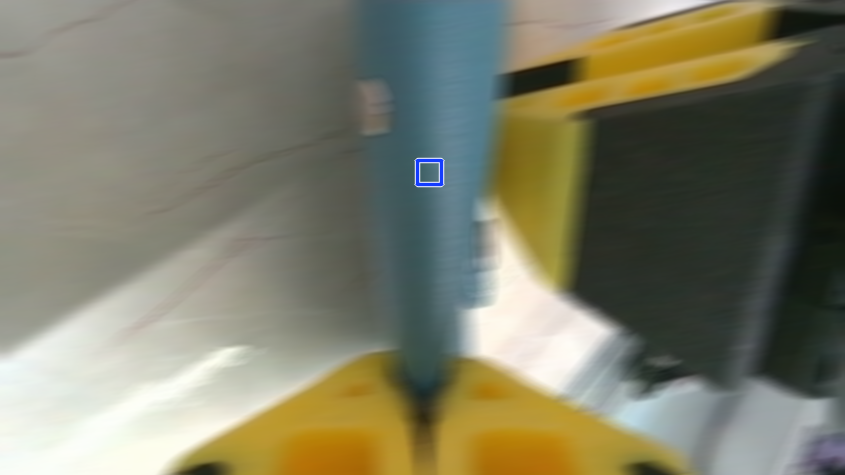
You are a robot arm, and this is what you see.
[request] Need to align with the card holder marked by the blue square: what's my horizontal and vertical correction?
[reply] 0 millimeters to the right, 40 millimeters up
